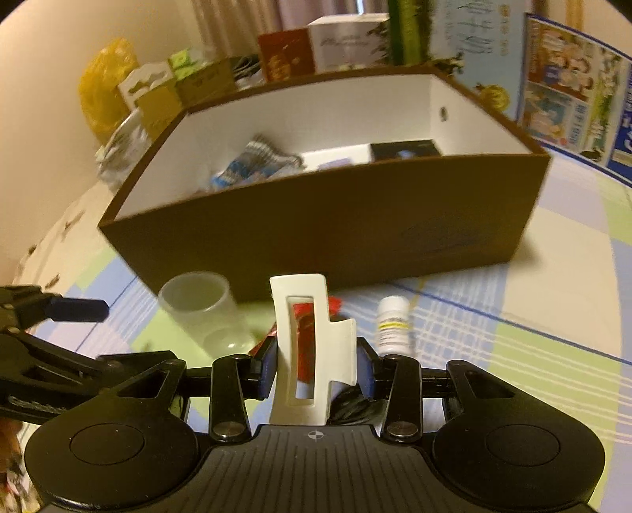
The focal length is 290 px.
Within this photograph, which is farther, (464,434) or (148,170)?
(148,170)

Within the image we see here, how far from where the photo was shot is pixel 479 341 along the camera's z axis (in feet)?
0.661

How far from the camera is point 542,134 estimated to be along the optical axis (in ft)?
1.125

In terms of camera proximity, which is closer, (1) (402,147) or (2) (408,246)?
(2) (408,246)

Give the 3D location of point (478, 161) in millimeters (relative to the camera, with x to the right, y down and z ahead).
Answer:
(102, -69, 155)

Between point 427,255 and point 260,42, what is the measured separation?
488 mm

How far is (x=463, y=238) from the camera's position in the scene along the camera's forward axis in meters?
0.210

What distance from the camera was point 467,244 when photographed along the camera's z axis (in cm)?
21.5

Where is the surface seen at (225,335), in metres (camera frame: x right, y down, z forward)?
(-0.065, 0.045, 0.202)

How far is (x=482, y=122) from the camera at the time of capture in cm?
23.0

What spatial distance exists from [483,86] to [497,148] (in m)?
0.210

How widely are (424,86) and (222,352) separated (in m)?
0.396

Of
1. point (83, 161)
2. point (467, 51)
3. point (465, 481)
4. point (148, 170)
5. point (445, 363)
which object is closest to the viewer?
point (465, 481)

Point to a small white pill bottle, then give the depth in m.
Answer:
(390,324), 0.200 m

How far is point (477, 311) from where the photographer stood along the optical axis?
0.715 ft

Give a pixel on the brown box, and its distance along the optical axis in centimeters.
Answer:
(335, 221), 19.1 centimeters

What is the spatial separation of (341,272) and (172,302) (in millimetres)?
132

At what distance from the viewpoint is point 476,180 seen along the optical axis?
16.6cm

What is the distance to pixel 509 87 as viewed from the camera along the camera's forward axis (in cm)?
29.9
